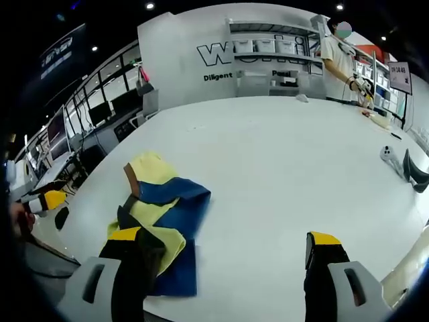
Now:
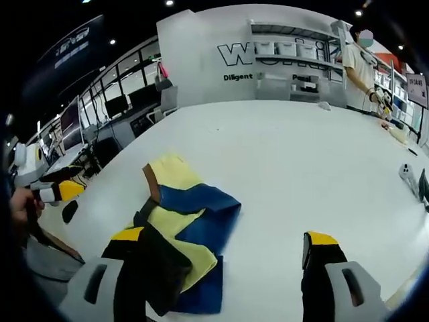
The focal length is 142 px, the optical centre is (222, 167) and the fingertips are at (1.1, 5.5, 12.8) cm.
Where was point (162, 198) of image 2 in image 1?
[141, 193]
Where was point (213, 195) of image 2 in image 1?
[186, 186]
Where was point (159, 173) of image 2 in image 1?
[138, 170]
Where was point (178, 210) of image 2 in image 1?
[155, 202]
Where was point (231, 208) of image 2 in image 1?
[201, 196]
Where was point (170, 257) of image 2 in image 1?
[149, 244]
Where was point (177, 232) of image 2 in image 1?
[154, 221]
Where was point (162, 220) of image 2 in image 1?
[142, 212]
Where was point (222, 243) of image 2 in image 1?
[193, 228]
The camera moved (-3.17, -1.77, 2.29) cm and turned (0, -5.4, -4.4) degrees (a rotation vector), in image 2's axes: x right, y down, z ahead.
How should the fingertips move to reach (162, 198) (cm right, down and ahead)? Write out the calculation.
Match in image 1: (141, 193)
Lens distortion: too large to triangulate
Depth ≈ 25.1 cm
Right of the camera ≈ -11.6 cm
Down from the camera ≈ 5.8 cm
Offset = (right, down, depth) − fingertips = (-11.6, 5.8, 25.1) − (1.1, 5.5, 12.8) = (-12.7, 0.3, 12.3) cm
If I closed now, would that point be between the fingertips? no
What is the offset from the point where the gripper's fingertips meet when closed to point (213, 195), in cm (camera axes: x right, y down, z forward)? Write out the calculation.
Match in image 1: (186, 186)
Lens distortion: too large to triangulate
Depth ≈ 24.1 cm
Right of the camera = (x − centre x) × depth ÷ focal length = (213 − 222) × 24.1 ÷ 142 = -1.5 cm
Down from the camera = (y − centre y) × depth ÷ focal length = (195 − 167) × 24.1 ÷ 142 = 4.8 cm
Offset = (right, down, depth) − fingertips = (-1.5, 4.8, 24.1) − (1.1, 5.5, 12.8) = (-2.6, -0.7, 11.3) cm
If I closed now, would that point be between the fingertips? no
